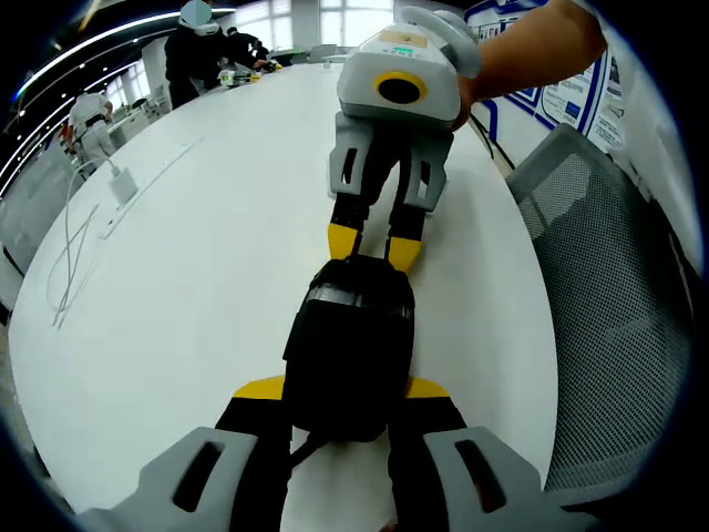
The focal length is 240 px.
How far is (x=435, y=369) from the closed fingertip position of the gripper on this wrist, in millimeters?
64

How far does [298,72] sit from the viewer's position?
87.8 centimetres

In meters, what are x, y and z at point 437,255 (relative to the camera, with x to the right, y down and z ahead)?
(0.079, -0.012, 0.201)

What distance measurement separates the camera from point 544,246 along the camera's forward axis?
9.69 inches

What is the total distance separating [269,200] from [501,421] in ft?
0.978

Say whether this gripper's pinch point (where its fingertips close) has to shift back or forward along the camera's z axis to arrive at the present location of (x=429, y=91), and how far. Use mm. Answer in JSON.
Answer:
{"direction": "back", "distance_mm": 22}

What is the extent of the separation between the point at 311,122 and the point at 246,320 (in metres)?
0.381

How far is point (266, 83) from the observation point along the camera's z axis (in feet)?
2.341

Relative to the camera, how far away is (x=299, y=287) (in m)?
0.179

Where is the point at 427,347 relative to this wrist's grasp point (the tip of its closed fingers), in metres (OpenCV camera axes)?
(0.052, -0.003, 0.038)

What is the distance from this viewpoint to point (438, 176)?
150mm

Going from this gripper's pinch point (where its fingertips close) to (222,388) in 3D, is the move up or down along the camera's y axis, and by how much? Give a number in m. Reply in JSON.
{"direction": "down", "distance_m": 0.024}

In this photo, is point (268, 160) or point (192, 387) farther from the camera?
point (268, 160)

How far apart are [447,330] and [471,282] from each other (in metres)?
0.054

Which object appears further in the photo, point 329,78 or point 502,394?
point 329,78

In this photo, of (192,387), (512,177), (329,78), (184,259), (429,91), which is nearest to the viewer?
(429,91)

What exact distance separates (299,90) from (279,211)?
2.017ft

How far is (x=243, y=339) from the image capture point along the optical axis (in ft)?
0.499

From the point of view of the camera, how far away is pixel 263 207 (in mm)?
231

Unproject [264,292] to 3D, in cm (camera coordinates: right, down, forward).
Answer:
(-6.6, 1.8, 17.5)

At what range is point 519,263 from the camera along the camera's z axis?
200 millimetres

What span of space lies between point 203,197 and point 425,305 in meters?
0.279

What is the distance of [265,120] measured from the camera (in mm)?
398

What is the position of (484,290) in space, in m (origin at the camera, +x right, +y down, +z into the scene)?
(0.119, 0.019, 0.181)

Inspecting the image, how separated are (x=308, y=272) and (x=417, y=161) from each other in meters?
0.119

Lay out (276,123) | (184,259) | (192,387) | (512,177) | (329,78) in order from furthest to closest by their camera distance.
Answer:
(329,78), (276,123), (512,177), (184,259), (192,387)

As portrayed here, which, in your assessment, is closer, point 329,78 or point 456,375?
point 456,375
